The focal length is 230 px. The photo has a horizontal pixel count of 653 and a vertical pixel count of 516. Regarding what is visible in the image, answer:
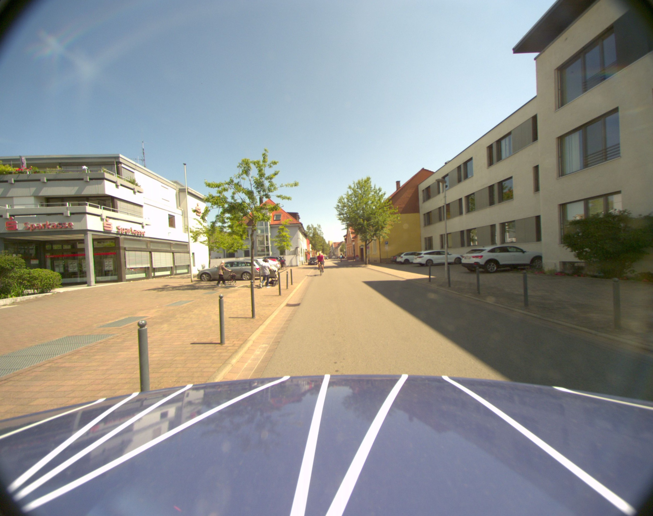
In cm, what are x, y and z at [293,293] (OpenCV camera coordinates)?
(-160, 156, 1074)

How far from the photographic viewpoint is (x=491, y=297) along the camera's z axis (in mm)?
7723

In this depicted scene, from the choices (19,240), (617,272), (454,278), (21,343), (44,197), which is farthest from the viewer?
(44,197)

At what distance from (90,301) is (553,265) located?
72.3ft

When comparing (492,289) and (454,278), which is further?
(454,278)

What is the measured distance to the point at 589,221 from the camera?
882 centimetres

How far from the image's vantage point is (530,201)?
610 inches

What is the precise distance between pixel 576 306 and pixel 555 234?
301 inches

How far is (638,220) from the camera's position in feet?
27.6

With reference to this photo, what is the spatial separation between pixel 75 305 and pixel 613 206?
22.3 m

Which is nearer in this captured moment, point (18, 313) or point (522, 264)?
point (18, 313)

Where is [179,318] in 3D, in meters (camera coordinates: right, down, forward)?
(-4.31, 1.69, 6.66)

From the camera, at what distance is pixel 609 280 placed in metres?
8.42

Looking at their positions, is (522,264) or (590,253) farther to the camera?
(522,264)

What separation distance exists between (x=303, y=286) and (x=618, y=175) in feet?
46.7

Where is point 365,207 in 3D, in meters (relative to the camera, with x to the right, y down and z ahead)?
(4.77, -6.72, 29.00)

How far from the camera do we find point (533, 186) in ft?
49.8

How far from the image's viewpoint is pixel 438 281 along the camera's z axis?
1205cm

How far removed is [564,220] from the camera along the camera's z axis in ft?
36.6

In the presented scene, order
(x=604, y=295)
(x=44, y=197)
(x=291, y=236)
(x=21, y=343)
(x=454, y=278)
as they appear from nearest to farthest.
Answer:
(x=21, y=343), (x=604, y=295), (x=454, y=278), (x=44, y=197), (x=291, y=236)

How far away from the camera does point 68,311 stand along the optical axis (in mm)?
8093

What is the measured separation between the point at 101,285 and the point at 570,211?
91.3 feet

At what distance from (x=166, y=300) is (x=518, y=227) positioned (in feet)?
72.9
